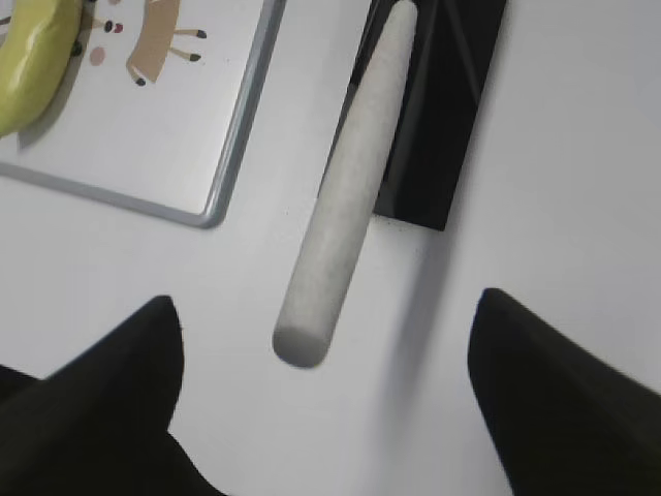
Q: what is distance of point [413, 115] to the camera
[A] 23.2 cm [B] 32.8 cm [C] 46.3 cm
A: A
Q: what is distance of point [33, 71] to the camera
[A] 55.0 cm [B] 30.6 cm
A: B
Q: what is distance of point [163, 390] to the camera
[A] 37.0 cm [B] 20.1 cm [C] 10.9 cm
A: C
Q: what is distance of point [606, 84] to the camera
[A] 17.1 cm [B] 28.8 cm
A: B
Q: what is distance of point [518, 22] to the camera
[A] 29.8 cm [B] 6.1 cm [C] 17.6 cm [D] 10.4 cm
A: A
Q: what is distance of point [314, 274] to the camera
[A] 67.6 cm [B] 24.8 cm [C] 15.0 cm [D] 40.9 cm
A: C
